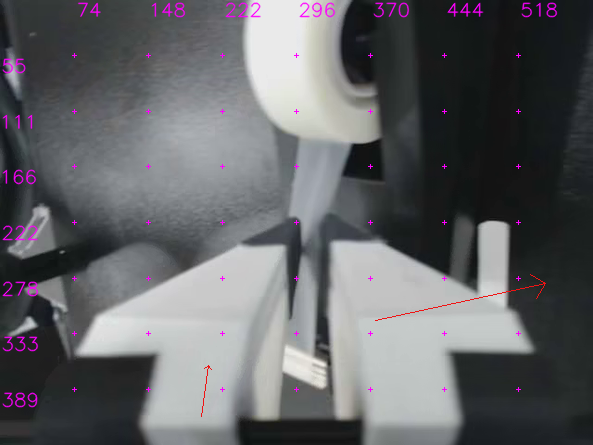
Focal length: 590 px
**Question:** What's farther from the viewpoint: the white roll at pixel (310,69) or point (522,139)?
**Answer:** Point (522,139)

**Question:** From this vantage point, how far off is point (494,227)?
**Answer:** Around 7.3 inches

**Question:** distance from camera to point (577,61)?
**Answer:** Around 6.2 inches

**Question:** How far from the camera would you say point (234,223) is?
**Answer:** Around 10.7 inches

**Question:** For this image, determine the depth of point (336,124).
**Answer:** Around 5.8 inches

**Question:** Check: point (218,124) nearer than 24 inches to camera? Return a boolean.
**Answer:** True

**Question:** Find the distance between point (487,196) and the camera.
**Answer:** Around 7.3 inches

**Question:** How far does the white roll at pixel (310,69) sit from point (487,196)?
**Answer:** Around 3.1 inches

